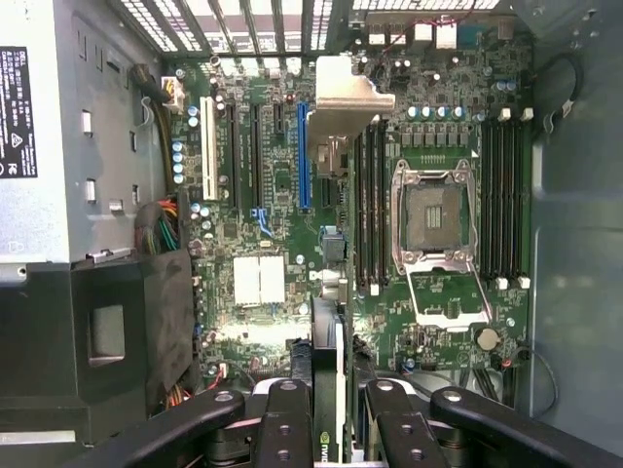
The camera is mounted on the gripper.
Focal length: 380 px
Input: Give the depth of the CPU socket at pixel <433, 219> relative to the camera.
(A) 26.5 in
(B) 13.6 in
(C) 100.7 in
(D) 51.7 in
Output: (B)
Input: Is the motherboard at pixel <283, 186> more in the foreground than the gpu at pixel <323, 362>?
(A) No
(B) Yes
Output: (A)
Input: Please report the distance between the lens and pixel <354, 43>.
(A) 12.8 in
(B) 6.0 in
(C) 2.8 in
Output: (A)
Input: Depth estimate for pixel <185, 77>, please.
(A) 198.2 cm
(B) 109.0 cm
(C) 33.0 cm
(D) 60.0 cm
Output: (C)
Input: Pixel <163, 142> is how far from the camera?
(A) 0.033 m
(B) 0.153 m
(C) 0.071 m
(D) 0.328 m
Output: (D)
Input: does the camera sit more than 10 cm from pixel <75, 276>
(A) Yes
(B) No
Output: (A)
